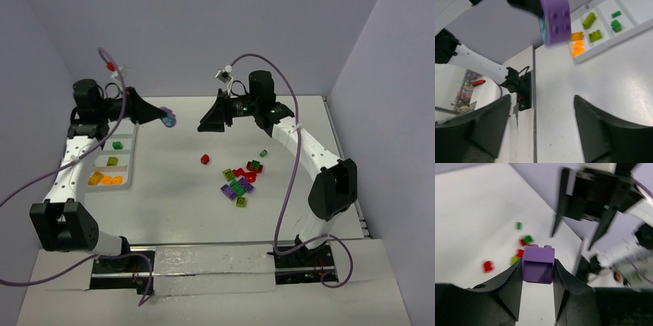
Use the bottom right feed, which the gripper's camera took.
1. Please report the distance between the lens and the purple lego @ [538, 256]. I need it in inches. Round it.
About 5in from the camera.
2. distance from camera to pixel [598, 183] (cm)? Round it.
23cm.
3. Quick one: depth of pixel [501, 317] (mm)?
Somewhere near 71mm.
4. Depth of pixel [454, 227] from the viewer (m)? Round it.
Close to 0.43m.
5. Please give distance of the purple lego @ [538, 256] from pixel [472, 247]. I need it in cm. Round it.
Somewhere around 38cm.
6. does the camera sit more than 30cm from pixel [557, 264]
No.
